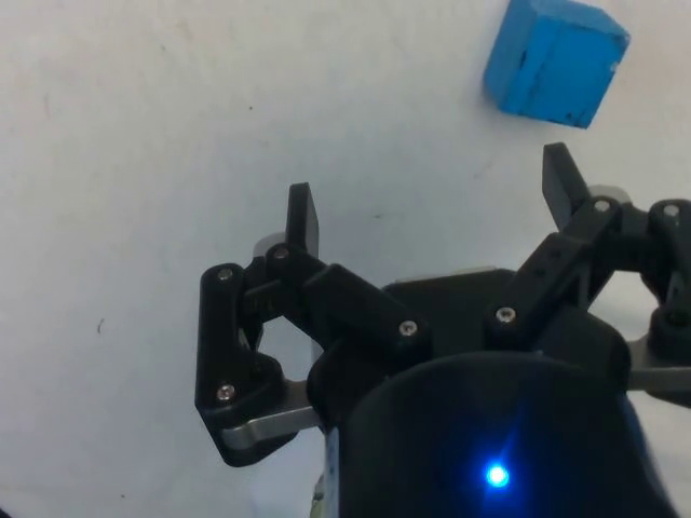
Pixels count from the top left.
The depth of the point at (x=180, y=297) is 472 millimetres.
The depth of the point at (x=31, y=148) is 403 millimetres.
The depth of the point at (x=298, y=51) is 366 millimetres.
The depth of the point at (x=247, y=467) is 593 millimetres.
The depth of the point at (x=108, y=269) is 457 millimetres.
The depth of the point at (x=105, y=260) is 453 millimetres.
